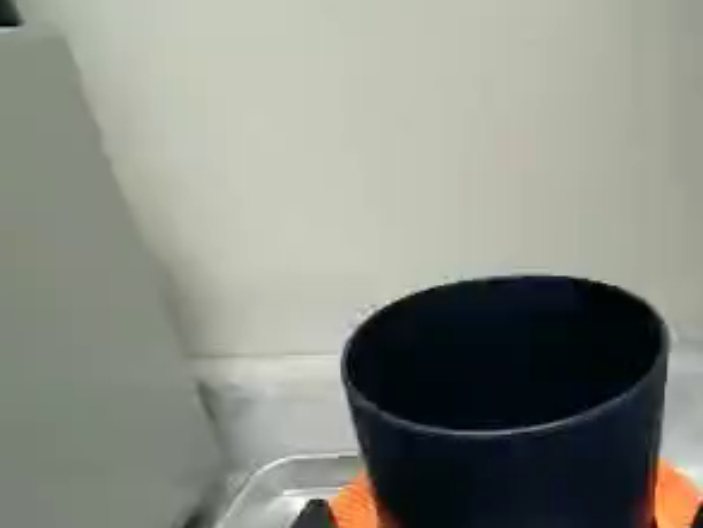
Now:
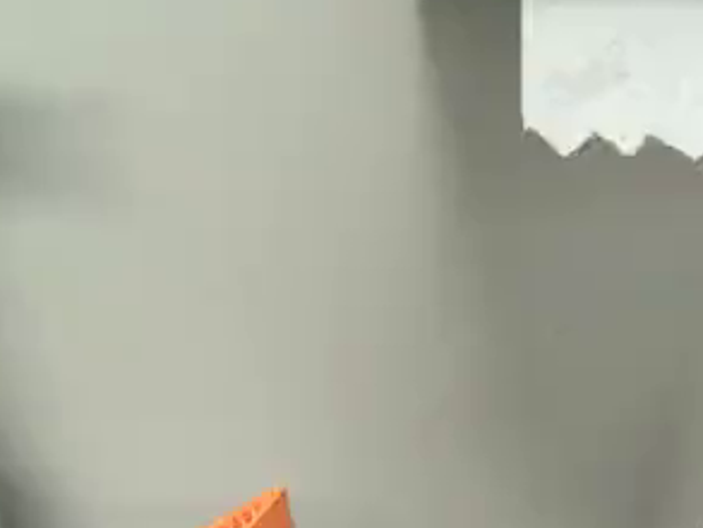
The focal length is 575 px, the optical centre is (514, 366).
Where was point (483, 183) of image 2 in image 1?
out of view
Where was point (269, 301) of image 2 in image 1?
[410, 21]
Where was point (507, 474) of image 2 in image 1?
[683, 226]
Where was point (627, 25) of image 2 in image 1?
out of view
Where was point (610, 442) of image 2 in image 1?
out of view
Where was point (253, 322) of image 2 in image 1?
[393, 52]
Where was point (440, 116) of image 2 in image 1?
out of view
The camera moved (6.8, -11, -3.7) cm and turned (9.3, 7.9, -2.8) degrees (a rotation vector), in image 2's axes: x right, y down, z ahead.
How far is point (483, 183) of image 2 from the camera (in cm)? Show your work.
Same point in image 1: out of view, so can't triangulate
Depth ~ 38.3 cm
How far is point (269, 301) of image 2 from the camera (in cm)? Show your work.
Same point in image 1: (410, 21)
Lens distortion: small
Without the rotation = (410, 21) rotated by (-9.3, -7.9, 2.8) degrees = (352, 123)
Parallax in y = 123 - 301 = -178 px
Pixels from centre = 123 - 366 = -243 px
Depth = (focal length * move down - pixels from centre * move ahead) / parallax = (575 * (-11) - (-243) * (-3.7)) / (-178) = (-6325 - 899.1) / (-178) = -7224.1 / (-178) = 40.6 cm
